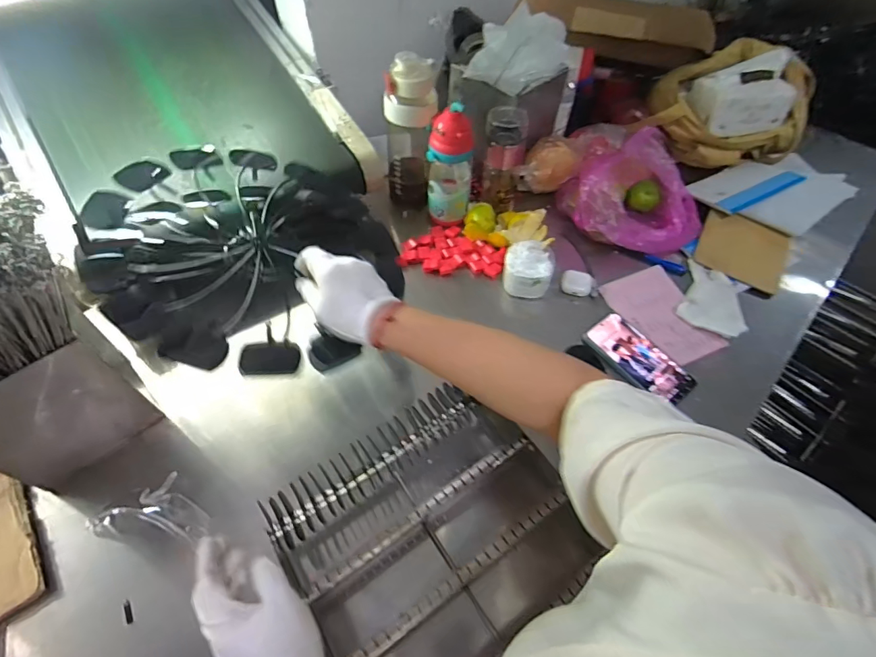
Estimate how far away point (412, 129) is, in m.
0.764
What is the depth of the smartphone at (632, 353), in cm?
68.9
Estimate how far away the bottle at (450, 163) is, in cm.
79.3
